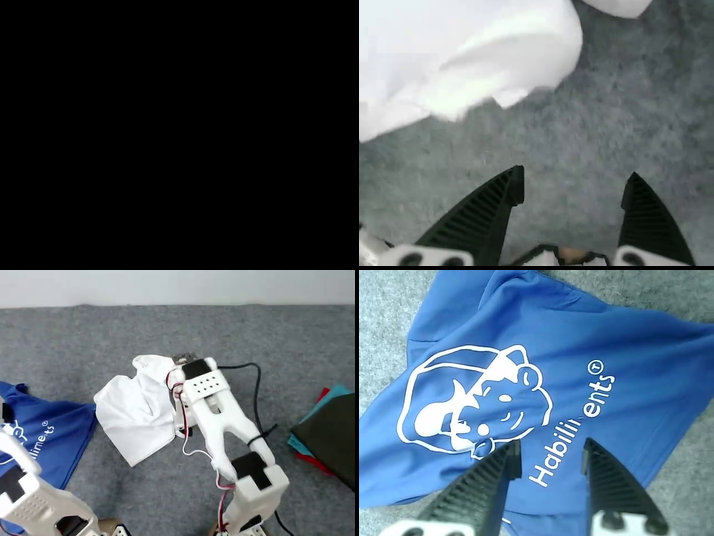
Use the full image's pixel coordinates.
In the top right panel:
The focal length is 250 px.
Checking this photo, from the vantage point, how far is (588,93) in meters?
0.16

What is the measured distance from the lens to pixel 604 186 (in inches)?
8.24

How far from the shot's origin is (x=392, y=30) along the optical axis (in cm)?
14.1

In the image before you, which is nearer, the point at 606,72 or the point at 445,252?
the point at 445,252

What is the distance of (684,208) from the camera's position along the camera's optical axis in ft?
0.74

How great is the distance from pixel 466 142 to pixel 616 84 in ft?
0.37

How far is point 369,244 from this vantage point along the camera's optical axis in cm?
22.8

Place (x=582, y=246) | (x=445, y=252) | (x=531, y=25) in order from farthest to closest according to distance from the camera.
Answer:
1. (x=582, y=246)
2. (x=531, y=25)
3. (x=445, y=252)

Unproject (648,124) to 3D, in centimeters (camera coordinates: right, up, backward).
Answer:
(7.5, 0.6, -17.6)

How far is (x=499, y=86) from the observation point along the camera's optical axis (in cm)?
15.6

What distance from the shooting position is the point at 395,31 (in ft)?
0.46

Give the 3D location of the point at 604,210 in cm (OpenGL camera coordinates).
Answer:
(5.6, -6.9, -22.5)

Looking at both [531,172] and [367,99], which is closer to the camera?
[367,99]

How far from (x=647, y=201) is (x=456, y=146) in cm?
13.7

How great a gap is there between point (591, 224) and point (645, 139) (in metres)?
0.10

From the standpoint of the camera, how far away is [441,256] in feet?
0.23

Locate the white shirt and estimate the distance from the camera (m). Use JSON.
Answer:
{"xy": [465, 55], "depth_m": 0.147}

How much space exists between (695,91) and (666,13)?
55 mm
